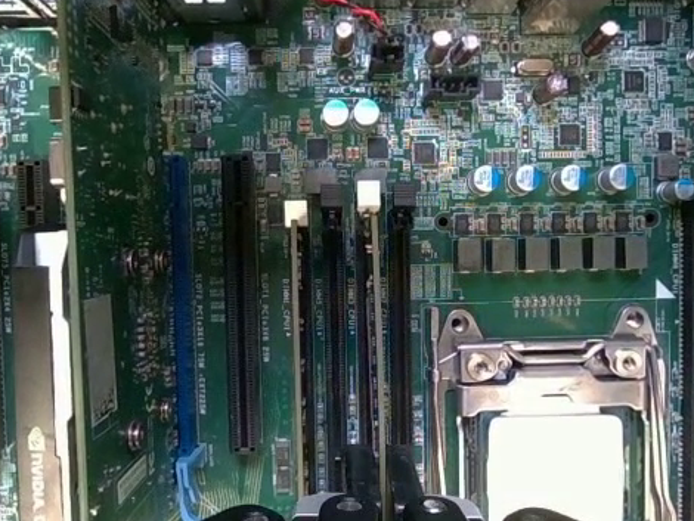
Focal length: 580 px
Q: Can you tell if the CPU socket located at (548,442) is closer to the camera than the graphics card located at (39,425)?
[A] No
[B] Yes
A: A
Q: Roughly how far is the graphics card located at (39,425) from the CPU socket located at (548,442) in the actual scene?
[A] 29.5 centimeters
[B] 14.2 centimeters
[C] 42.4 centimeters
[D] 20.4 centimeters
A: B
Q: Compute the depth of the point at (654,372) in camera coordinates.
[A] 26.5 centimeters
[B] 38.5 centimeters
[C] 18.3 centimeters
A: C
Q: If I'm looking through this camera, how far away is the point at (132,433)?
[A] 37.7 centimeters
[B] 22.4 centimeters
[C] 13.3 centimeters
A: C
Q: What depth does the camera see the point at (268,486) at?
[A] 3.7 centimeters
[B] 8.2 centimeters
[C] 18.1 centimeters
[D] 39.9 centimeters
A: C
